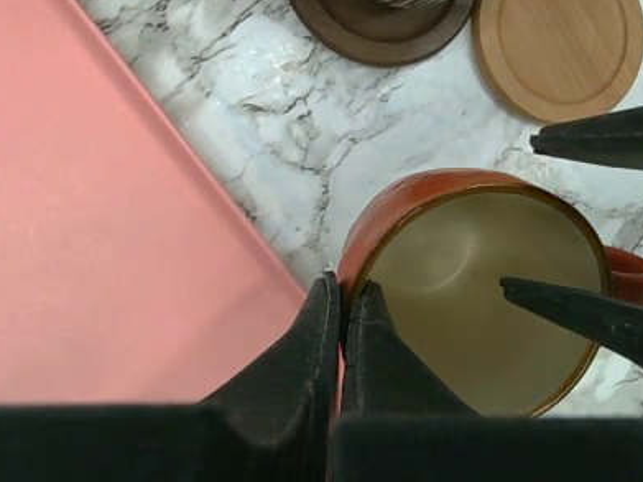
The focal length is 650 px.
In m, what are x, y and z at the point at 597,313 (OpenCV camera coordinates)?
(0.052, 0.014, 0.116)

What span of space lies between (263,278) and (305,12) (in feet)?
0.37

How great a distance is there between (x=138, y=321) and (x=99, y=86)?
0.313 ft

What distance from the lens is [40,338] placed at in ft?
0.86

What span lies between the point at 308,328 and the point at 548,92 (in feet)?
0.74

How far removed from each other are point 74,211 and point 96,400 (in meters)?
0.08

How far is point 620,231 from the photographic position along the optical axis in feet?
1.02

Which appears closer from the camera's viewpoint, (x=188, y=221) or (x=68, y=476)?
(x=68, y=476)

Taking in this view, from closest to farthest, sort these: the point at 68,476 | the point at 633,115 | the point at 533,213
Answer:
the point at 68,476, the point at 633,115, the point at 533,213

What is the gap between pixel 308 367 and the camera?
0.310ft

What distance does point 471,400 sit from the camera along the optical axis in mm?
160

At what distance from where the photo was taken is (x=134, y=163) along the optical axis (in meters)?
0.27

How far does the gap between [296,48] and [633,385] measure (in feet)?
0.77

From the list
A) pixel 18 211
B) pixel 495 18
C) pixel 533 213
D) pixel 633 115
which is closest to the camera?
pixel 633 115

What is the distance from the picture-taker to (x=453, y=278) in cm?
17.6

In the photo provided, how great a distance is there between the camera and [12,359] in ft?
0.86

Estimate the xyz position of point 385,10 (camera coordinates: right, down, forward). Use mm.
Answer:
(28, -100, 275)

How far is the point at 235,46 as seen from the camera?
0.27m

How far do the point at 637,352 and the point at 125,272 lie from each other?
0.21 meters

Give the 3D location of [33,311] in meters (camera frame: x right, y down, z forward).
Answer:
(-0.112, 0.027, 0.263)

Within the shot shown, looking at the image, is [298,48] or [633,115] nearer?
[633,115]

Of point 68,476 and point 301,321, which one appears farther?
point 301,321

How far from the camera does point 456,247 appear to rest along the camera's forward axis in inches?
6.79
